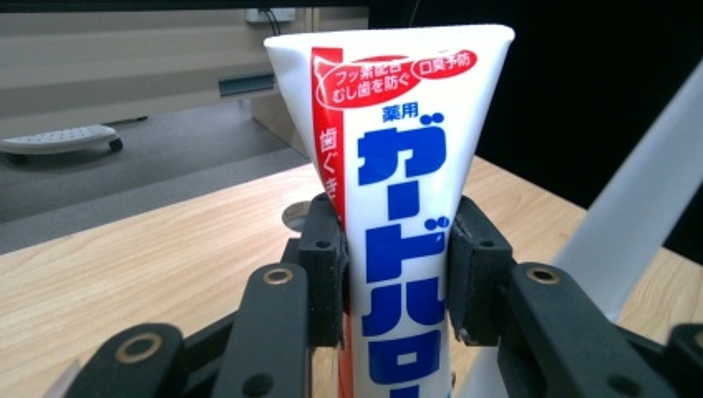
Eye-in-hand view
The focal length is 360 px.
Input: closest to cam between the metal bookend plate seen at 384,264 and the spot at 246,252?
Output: not in the image
